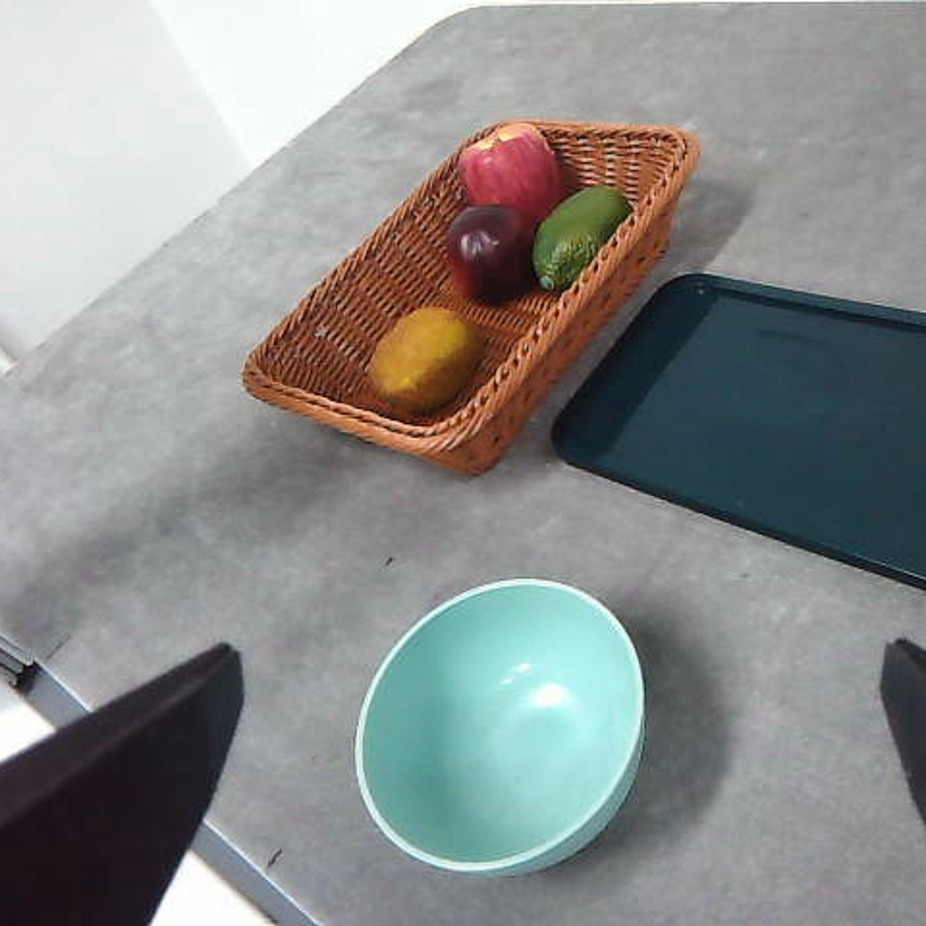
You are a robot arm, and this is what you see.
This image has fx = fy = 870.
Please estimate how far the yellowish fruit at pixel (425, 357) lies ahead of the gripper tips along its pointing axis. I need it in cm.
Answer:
39.2 centimetres forward.
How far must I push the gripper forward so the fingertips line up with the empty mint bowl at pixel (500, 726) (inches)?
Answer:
8.4 inches forward.
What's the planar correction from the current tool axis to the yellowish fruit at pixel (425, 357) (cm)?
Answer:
In the gripper frame, pointing the fingers straight at the yellowish fruit at pixel (425, 357) calls for a shift of 8.0 centimetres to the left and 5.6 centimetres down.
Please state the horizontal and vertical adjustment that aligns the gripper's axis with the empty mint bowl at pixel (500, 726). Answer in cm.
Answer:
In the gripper's frame, pointing the fingers straight at the empty mint bowl at pixel (500, 726) calls for a shift of 2.8 centimetres to the left and 17.8 centimetres down.
